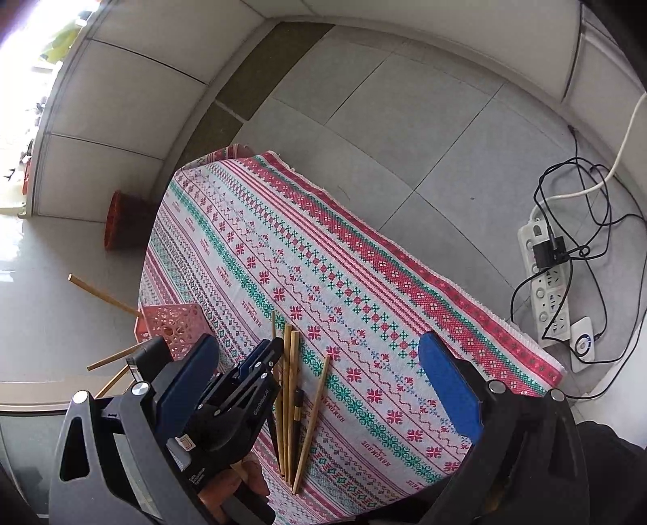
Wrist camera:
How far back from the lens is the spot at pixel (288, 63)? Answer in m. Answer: 0.634
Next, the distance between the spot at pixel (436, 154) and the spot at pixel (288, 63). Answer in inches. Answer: 24.5
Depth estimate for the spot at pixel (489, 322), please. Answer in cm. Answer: 17.1
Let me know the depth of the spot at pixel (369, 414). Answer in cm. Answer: 20.0
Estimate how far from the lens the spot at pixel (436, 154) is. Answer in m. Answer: 0.406
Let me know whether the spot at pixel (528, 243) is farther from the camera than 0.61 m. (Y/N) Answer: N
